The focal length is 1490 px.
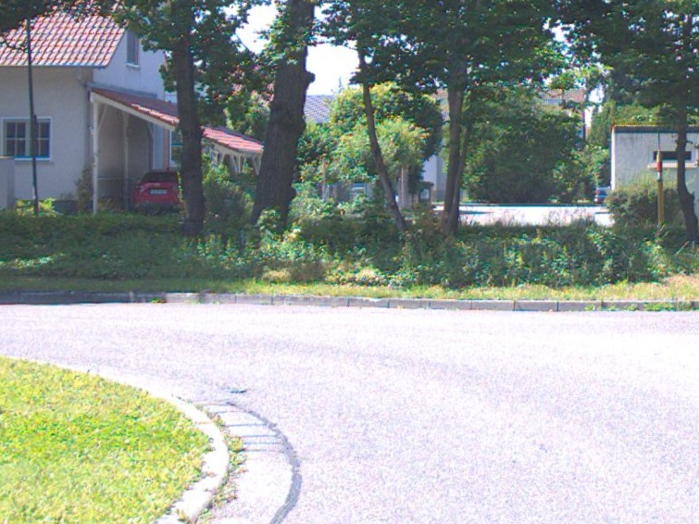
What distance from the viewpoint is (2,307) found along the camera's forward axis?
18.3 m

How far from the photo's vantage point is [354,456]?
7933mm

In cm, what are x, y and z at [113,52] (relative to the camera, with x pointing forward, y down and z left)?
(4332, -572, 669)

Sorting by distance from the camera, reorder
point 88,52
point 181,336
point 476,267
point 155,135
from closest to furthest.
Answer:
point 181,336 → point 476,267 → point 88,52 → point 155,135

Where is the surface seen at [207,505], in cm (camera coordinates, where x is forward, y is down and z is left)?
(673, 101, 61)

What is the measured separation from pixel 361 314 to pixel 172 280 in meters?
4.74

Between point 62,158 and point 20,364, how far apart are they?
108 feet

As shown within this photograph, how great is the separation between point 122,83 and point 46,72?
308cm

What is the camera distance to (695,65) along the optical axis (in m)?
21.1

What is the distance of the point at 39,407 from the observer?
912 cm

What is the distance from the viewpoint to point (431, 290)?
59.6 ft

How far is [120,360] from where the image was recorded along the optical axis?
12397 millimetres

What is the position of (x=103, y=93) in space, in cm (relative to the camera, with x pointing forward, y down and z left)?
(4315, -459, 695)

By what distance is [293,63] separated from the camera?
2041cm

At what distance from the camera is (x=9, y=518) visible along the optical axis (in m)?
6.14

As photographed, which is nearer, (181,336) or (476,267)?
(181,336)

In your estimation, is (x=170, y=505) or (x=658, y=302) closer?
(x=170, y=505)

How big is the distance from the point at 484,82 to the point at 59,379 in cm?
1116

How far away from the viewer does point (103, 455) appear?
7.54 metres

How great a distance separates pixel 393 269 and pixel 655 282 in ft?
11.1

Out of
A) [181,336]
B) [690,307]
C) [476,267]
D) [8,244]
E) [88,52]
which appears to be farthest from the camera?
[88,52]

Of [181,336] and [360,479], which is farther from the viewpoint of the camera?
[181,336]

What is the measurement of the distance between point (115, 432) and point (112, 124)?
3806 centimetres
